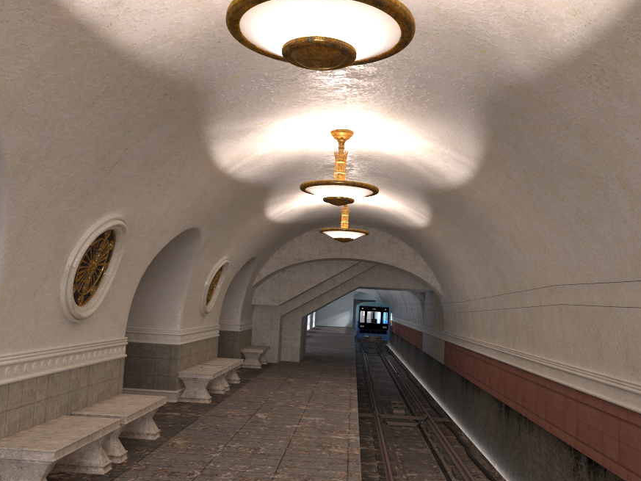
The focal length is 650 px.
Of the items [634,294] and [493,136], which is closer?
[634,294]

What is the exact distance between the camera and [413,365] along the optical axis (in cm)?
2820

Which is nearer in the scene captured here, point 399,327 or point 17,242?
point 17,242

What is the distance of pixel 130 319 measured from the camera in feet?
37.0

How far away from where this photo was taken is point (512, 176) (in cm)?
717

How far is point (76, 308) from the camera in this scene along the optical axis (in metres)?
6.78

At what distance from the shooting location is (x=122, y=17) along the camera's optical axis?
4318 mm

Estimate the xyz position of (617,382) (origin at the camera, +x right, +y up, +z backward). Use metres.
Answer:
(2.88, -1.38, -6.30)

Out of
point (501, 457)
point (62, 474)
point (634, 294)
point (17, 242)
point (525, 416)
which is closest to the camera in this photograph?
point (17, 242)

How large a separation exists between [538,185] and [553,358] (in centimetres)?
276

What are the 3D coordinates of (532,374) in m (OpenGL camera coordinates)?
(3.05, -1.92, -9.33)

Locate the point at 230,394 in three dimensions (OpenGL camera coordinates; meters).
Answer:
(-1.70, -2.93, -12.32)

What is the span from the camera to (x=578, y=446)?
24.1ft

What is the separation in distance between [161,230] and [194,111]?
2.60 meters

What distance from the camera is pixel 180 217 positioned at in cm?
892

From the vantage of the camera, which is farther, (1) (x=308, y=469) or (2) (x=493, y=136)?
(1) (x=308, y=469)

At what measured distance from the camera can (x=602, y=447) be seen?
21.9 feet

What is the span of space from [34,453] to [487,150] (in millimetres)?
5243

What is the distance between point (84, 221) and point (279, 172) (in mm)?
4215

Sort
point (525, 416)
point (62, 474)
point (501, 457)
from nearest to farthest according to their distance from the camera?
point (62, 474) → point (525, 416) → point (501, 457)

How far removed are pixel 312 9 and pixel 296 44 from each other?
234 mm

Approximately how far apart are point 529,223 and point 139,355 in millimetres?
6927

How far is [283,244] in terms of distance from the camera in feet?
57.7
